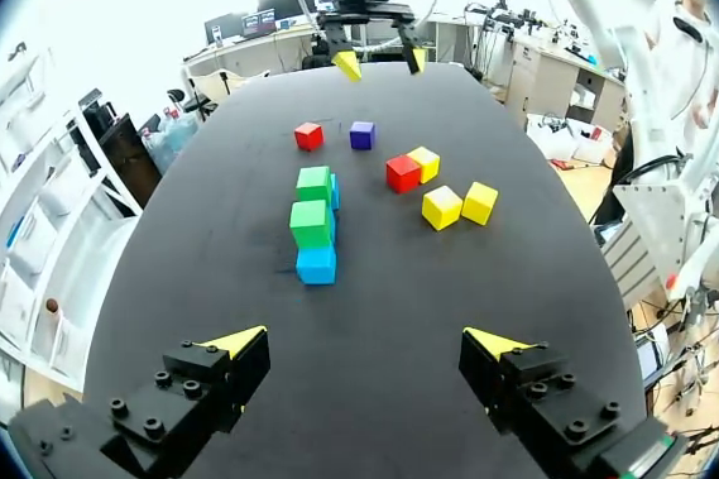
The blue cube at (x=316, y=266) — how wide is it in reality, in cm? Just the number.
3.5
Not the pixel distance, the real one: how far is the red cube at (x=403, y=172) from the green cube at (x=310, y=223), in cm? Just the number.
13.5
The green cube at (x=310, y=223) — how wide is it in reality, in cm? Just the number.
3.4
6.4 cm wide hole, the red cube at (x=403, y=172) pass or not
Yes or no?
yes
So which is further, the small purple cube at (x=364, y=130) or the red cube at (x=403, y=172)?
small purple cube
